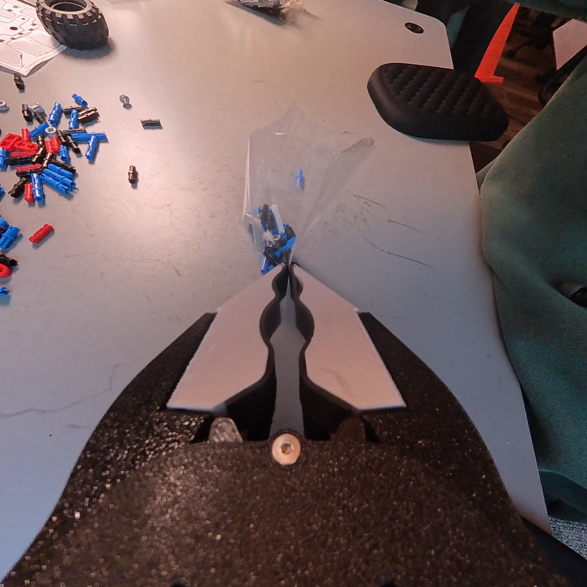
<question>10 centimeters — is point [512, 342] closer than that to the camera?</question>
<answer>nope</answer>
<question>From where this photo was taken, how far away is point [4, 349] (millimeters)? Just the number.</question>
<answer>139</answer>
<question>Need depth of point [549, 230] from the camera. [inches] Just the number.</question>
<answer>7.5</answer>
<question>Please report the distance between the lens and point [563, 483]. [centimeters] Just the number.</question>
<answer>16.5</answer>
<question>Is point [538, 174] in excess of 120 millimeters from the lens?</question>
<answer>yep</answer>
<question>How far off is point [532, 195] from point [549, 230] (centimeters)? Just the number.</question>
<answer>3.7</answer>
